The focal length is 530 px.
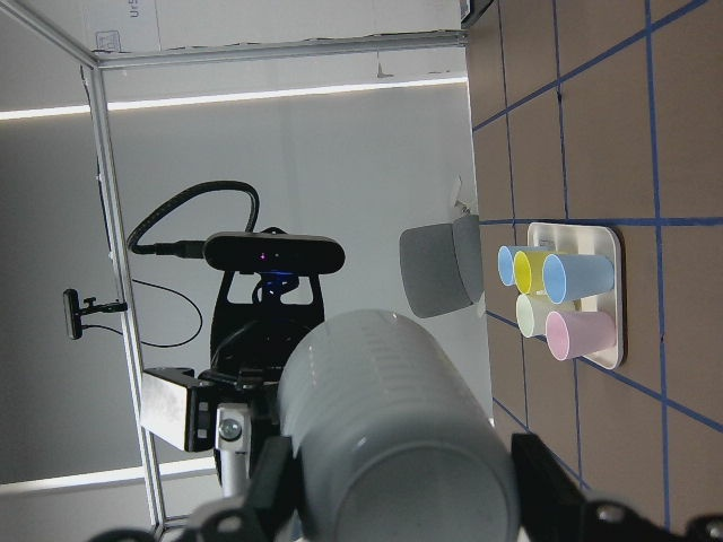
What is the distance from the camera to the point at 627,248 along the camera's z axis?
0.745m

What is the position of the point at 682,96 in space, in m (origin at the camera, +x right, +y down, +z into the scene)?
(0.370, -0.202, 0.606)

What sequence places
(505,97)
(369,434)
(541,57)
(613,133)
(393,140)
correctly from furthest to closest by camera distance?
(393,140) > (505,97) > (541,57) > (613,133) > (369,434)

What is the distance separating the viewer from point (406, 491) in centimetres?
12.4

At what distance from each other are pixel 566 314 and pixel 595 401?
190 millimetres

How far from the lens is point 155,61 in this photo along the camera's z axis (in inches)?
49.55

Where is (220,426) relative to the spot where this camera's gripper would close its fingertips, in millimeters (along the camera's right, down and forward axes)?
(-75, 11, 73)

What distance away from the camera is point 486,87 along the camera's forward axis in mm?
1226

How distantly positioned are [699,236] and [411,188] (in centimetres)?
170.1

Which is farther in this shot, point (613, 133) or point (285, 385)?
point (613, 133)

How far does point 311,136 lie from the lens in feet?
7.304

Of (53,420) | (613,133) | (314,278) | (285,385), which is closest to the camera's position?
(285,385)

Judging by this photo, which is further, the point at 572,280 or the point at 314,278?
the point at 572,280

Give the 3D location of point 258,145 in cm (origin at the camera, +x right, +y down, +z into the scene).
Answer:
(-44.6, -53.2, 221.9)

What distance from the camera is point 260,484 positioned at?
0.125 m

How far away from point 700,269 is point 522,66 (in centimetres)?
57.9

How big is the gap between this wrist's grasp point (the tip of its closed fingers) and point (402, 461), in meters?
0.041

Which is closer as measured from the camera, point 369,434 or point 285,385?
point 369,434

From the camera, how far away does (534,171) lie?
1.015 metres

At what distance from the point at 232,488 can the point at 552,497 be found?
9.50 inches

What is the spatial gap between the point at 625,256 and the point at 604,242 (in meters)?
0.048

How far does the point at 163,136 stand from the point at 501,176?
157.1 centimetres

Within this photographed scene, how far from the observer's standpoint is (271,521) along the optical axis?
0.118m

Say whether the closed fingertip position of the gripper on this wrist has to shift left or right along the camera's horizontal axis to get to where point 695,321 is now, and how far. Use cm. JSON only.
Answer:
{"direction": "right", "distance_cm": 38.4}

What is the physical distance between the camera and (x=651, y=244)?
69.3 centimetres

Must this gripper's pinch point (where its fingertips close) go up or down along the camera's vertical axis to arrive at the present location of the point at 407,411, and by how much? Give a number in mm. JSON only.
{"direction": "up", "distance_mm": 24}

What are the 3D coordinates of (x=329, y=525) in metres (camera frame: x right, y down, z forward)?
(-0.008, 0.060, 0.123)
